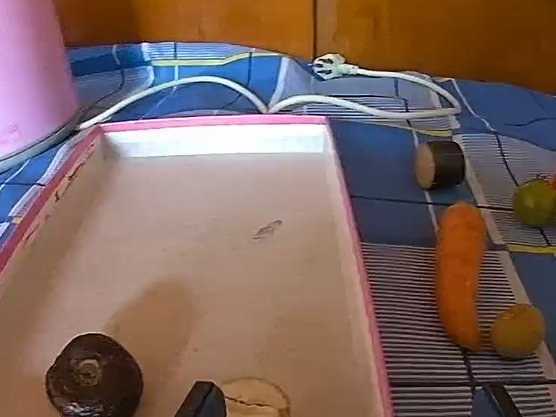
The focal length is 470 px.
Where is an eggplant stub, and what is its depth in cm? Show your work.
Location: (437, 164)
Edge pixels: (437, 140), (441, 189)
Size in pixels = sqrt((441 - 437)^2 + (189 - 140)^2) = 49 px
True size: about 3.5 cm
Distance from the camera = focal length * true size / size in pixels = 470 * 3.5 / 49 = 33.6 cm
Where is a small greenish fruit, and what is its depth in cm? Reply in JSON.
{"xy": [518, 330], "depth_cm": 20.4}
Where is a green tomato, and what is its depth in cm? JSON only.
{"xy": [533, 202], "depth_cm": 29.2}
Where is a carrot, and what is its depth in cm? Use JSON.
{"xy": [460, 272], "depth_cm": 23.1}
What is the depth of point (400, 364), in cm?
20.6
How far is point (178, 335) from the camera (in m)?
0.207
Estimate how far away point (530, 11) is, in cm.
47.3
